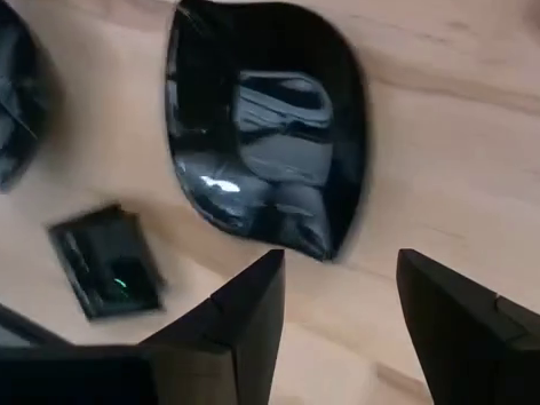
How far must the end effector travel sideways and vertically to aim directly at the glossy black mini shaped plate at x=267, y=124? Reply in plain English. -> You point straight at the glossy black mini shaped plate at x=267, y=124 after moving 0.026 m left and 0.035 m up.
If we only count the gripper's forward direction, how far is the glossy black mini shaped plate at x=267, y=124 from the fingertips? Reply in plain English. -> Along the tool axis, the glossy black mini shaped plate at x=267, y=124 sits beyond the tool tip by 0.035 m.
